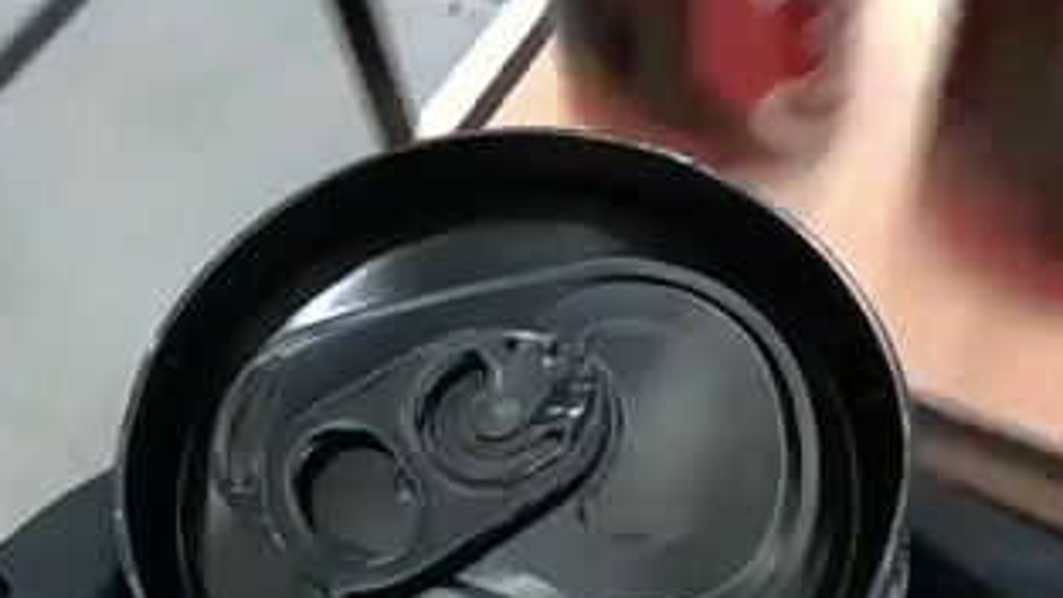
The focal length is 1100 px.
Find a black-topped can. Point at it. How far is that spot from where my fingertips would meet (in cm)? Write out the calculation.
Where the fingertips would meet: pixel (506, 479), depth ≈ 11.0 cm
Black-topped can: pixel (511, 484), depth ≈ 8.2 cm
Ahead = object depth − fingertip depth = 8.2 − 11.0 = -2.8 cm
Right of the fingertips ≈ -0.2 cm
Down from the fingertips ≈ -0.4 cm
Straight-line distance = √(ahead² + right² + down²) = √((-2.8)² + (-0.2)² + (-0.4)²) = 2.8 cm
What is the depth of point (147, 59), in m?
1.70
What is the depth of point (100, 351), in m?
1.37
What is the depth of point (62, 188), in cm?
156.8
